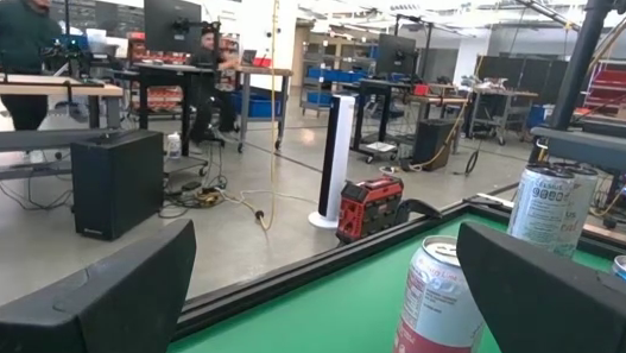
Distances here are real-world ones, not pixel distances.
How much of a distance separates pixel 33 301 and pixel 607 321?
0.304ft

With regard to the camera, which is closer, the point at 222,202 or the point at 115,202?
the point at 115,202

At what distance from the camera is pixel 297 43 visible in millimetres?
5156

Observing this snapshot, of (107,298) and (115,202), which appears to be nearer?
(107,298)

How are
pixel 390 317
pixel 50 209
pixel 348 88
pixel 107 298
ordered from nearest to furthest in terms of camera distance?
pixel 107 298
pixel 390 317
pixel 50 209
pixel 348 88

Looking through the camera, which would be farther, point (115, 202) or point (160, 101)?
point (160, 101)

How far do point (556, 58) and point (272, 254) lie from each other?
15.488ft

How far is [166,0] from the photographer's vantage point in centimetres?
266.5

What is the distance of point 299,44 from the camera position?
516.4cm

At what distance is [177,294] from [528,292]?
0.078 m

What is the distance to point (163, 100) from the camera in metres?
3.770

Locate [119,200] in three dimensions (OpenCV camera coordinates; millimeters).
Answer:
(-1046, 128, 2018)

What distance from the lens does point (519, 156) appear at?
4983 millimetres

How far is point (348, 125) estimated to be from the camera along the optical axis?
2.431m

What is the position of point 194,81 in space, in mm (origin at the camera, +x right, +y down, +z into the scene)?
(-947, -756, 2996)

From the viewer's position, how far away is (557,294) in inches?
2.93

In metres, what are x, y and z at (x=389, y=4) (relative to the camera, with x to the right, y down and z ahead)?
(0.976, -2.232, 4.981)

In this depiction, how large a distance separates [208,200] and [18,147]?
1140 mm

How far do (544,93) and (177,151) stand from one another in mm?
4560

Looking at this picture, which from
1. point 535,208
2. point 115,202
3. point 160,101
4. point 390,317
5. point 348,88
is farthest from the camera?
point 348,88

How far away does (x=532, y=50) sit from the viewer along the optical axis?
497.0 centimetres

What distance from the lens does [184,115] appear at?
3216 mm

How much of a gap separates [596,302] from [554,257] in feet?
0.060
